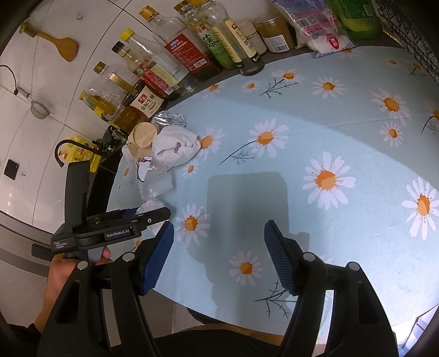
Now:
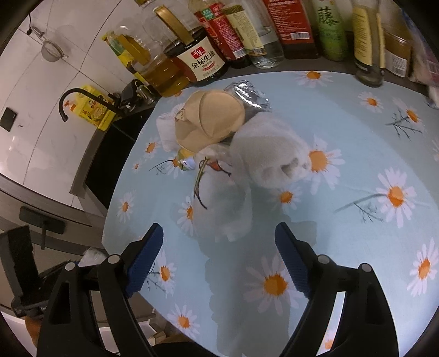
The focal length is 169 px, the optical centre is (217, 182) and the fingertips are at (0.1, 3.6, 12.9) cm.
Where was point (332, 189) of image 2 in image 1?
[215, 153]
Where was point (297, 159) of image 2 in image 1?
[180, 143]
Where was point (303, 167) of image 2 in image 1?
[190, 146]
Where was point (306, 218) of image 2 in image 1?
[201, 176]
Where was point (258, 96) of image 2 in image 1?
[172, 118]
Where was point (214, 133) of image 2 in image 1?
[143, 145]
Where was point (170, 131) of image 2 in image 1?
[129, 153]
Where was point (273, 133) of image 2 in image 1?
[163, 134]
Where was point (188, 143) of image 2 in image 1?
[139, 157]
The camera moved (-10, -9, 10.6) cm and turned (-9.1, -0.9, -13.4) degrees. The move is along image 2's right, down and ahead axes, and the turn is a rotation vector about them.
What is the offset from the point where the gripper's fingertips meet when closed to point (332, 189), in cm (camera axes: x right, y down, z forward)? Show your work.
Same point in image 1: (215, 153)
Lens distortion: too large to triangulate
Depth ~ 14.2 cm
Right of the camera ~ 11.7 cm
Down from the camera ~ 0.7 cm
From the fingertips = (right, down, depth) - fingertips = (11.7, 0.7, 14.2) - (0.1, 3.6, 12.9) = (11.6, -2.9, 1.3) cm
Between the fingers? no
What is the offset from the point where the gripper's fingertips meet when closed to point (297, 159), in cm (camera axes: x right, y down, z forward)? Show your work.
Same point in image 1: (180, 143)
Lens distortion: too large to triangulate
Depth ~ 12.9 cm
Right of the camera ~ 6.7 cm
Down from the camera ~ -1.9 cm
From the fingertips = (right, down, depth) - fingertips = (6.7, -1.9, 12.9) - (0.1, 3.6, 12.9) = (6.6, -5.5, 0.0) cm
Between the fingers? no
